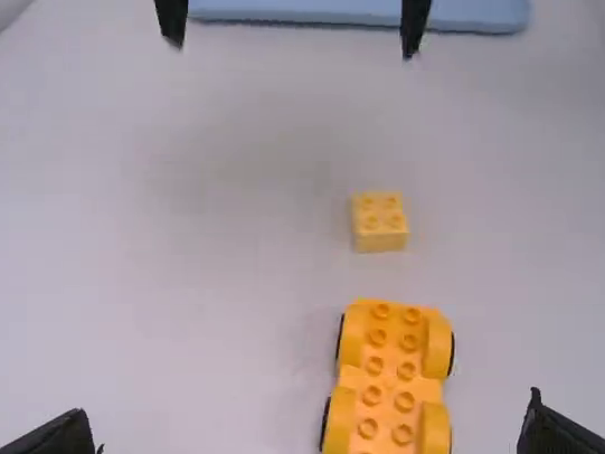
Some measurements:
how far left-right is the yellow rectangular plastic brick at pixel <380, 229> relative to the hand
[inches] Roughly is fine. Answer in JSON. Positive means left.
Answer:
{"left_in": -2}
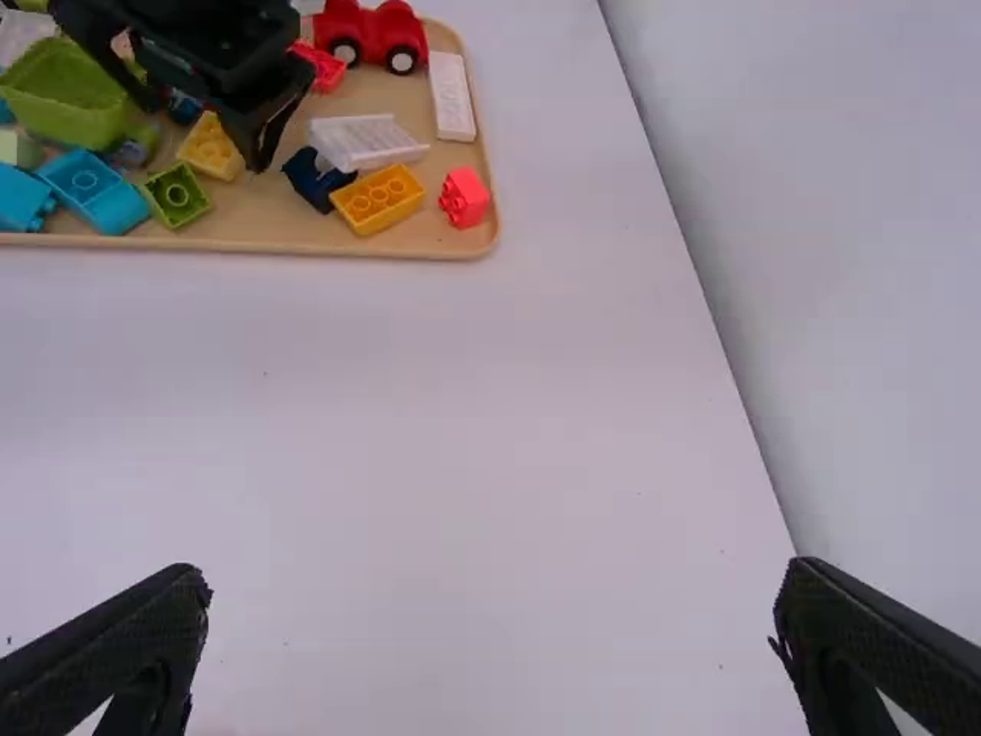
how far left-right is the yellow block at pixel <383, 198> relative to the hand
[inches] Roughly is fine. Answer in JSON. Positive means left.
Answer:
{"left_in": 3}
